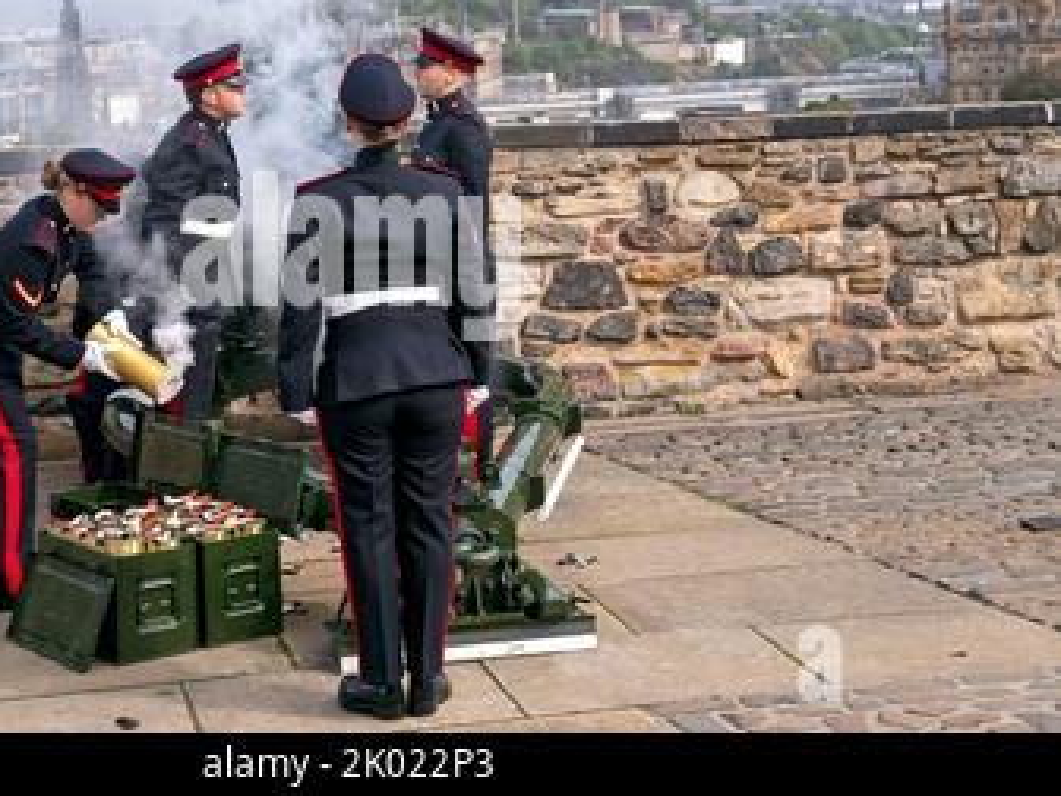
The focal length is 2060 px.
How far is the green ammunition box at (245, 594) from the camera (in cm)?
639.5
